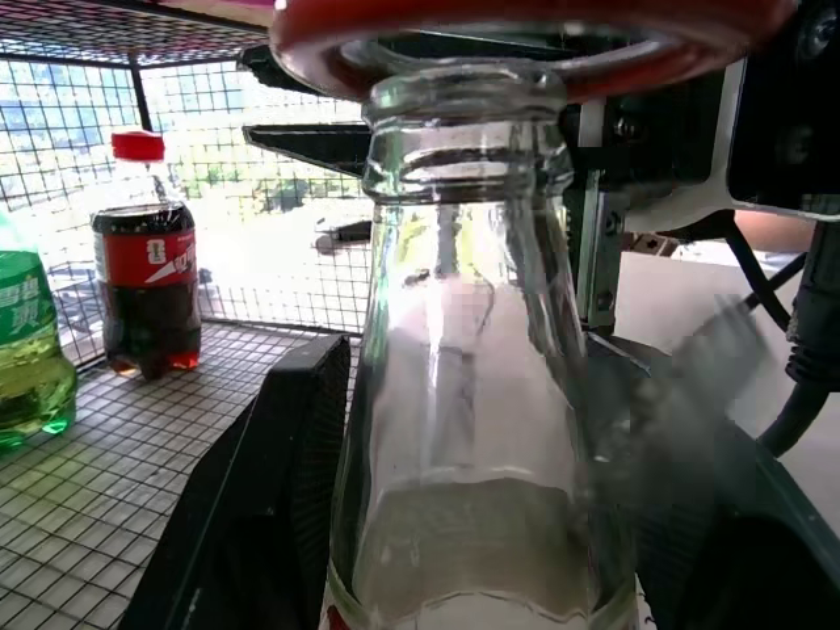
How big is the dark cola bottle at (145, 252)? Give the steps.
Physical span ≈ 16.2 cm
Opposite edges: (133, 131), (158, 377)
Span in pixels = √((158 − 133)² + (377 − 131)²) = 247 px
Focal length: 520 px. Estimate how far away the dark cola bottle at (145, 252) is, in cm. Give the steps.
Depth = focal length × physical span ÷ span in pixels = 520 × 16.2 ÷ 247 = 34.1 cm
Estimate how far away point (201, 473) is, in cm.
6.5
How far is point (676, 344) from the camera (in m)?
0.388
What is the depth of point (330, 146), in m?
0.117
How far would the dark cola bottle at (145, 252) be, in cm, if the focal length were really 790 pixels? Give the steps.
Depth = focal length × physical span ÷ span in pixels = 790 × 16.2 ÷ 247 = 51.8 cm
